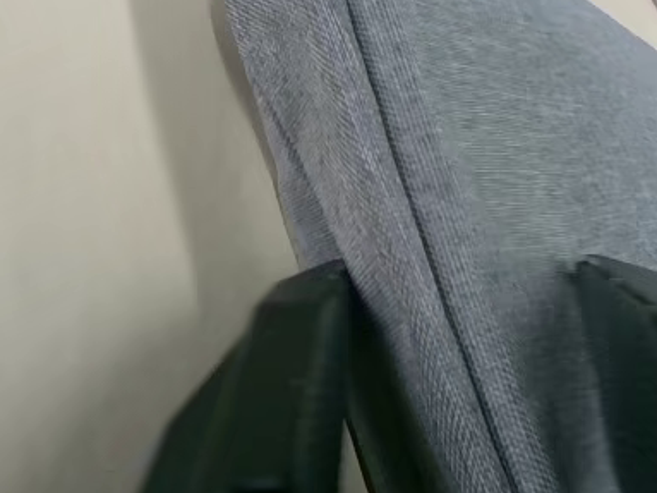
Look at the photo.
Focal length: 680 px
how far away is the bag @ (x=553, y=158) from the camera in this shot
The picture puts the bag @ (x=553, y=158) at a depth of 4.6 inches.
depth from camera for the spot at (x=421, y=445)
The spot at (x=421, y=445) is at a depth of 3.3 inches.
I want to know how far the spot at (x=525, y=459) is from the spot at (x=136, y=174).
Taking depth into account, the spot at (x=525, y=459) and the spot at (x=136, y=174) are 2.7 inches apart.
